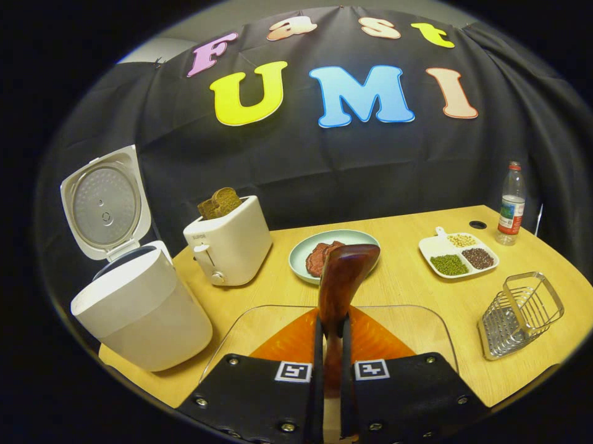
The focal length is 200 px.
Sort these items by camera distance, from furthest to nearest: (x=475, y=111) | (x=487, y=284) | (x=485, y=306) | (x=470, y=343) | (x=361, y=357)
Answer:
1. (x=475, y=111)
2. (x=487, y=284)
3. (x=485, y=306)
4. (x=470, y=343)
5. (x=361, y=357)

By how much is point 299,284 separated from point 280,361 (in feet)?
1.127

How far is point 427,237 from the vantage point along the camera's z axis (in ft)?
1.439

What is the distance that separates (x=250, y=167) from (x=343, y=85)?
505mm

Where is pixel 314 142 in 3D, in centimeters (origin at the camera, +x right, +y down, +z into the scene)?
(5.4, -32.6, 65.7)

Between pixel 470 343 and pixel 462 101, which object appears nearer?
pixel 470 343

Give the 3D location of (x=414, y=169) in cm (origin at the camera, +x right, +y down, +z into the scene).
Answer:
(42.9, -22.8, 61.3)

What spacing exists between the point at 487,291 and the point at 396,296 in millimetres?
183

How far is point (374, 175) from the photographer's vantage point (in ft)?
2.158

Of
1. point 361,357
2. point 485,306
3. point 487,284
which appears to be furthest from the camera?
point 487,284

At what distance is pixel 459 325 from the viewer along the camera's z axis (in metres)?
0.176

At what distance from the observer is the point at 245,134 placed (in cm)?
67.8

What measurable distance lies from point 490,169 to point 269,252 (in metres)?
0.960

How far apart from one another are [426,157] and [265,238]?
652 millimetres

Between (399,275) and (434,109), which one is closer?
(399,275)

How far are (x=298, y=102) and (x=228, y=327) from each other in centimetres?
79.1

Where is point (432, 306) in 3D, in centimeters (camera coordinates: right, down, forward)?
(21.4, 16.0, 23.6)

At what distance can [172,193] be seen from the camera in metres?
0.792

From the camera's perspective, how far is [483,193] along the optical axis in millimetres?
555

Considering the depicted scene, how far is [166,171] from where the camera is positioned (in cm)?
75.7

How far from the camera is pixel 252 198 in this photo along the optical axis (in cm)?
50.8

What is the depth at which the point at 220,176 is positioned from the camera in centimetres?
74.8
